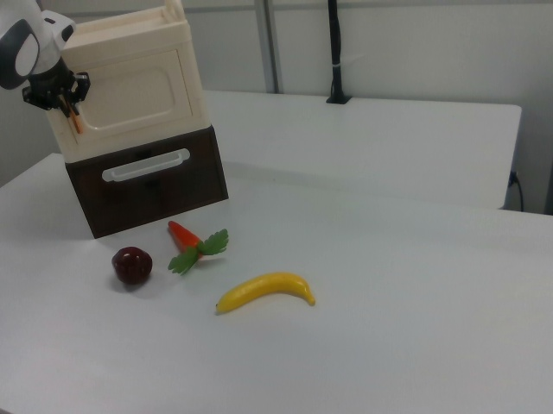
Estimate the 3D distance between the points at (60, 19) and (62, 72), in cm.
9.3
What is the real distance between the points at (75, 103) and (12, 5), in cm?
30.6
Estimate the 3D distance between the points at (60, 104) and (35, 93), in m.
0.055
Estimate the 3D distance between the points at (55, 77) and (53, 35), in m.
0.080
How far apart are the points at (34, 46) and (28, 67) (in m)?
0.037
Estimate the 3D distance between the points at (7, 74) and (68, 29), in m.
0.198
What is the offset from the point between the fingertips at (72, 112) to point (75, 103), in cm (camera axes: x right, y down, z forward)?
1.9, -1.3, -3.0
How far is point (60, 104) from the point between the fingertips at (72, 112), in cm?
4.7
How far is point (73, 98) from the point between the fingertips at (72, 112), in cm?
5.7
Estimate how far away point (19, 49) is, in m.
0.805
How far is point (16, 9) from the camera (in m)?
0.811
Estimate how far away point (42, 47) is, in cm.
90.3
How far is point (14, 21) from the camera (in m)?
0.810
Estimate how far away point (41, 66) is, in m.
0.926
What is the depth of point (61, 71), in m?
0.979
